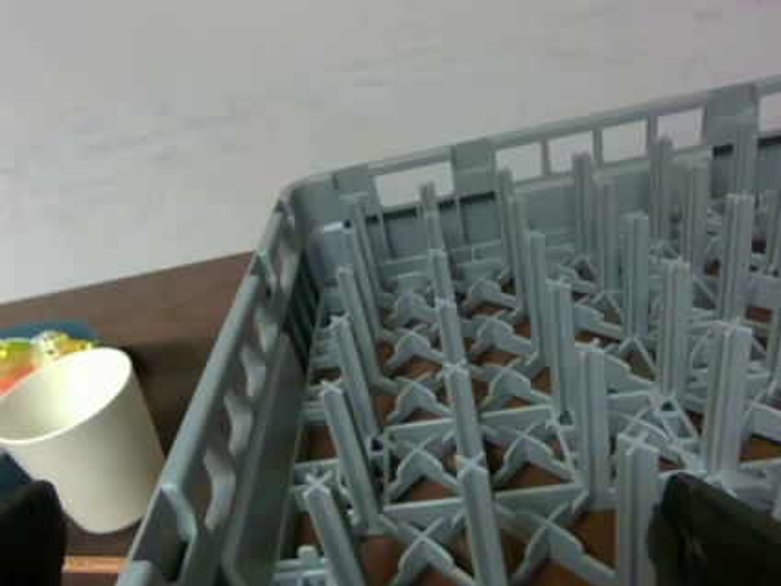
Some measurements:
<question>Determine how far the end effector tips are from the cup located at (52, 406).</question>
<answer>30.8 cm.</answer>
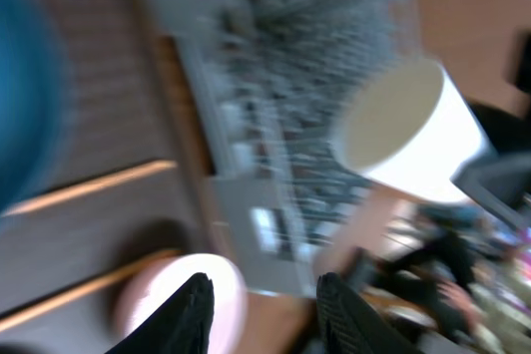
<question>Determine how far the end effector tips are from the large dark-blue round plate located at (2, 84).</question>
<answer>22.4 cm.</answer>
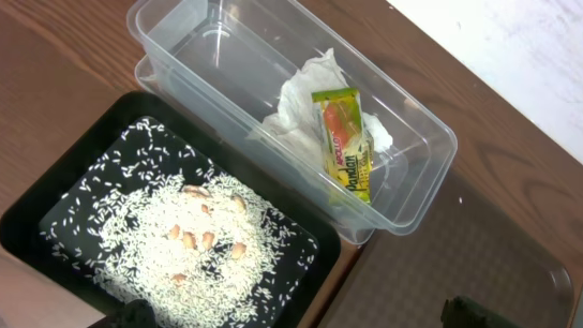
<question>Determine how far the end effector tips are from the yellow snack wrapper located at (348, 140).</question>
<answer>32.0 cm.</answer>
